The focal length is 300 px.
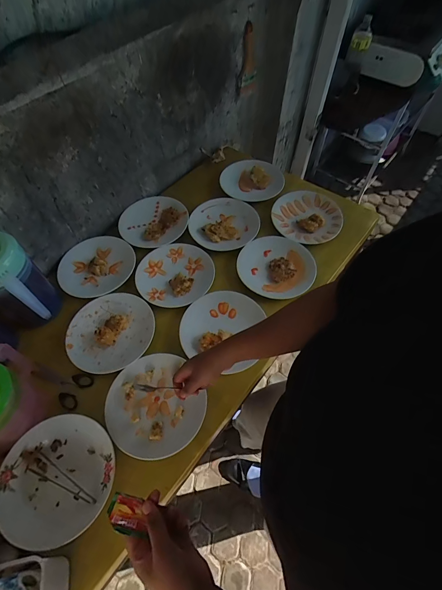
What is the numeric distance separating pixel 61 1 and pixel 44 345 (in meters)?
0.76

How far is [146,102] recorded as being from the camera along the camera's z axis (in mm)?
852

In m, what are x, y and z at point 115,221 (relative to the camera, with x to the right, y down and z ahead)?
(-0.333, -0.230, 0.954)

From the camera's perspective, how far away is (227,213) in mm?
966

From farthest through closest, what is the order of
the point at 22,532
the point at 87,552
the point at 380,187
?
the point at 380,187 → the point at 87,552 → the point at 22,532

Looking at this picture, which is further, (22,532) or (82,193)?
(82,193)

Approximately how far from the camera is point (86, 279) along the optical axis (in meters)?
0.83

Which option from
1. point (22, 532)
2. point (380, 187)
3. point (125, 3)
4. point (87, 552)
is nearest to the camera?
point (22, 532)

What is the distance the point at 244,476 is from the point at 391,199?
6.997 feet

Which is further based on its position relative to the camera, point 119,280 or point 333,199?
point 333,199

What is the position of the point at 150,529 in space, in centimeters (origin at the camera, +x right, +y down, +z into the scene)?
(-8.4, 27.8, 35.9)

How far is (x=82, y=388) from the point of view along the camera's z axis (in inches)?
26.28

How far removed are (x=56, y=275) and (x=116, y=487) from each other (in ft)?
1.88

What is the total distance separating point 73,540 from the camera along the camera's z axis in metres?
0.50

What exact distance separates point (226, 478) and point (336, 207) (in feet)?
3.68

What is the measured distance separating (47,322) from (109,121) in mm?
540

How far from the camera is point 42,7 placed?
63.2cm

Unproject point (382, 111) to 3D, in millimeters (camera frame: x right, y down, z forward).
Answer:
(859, -971, 1607)

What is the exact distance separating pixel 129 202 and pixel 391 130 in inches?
69.19

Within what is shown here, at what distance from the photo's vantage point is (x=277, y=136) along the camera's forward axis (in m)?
1.45

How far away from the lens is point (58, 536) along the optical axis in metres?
0.51

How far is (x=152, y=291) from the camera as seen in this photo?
2.592 feet

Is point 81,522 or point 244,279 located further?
point 244,279
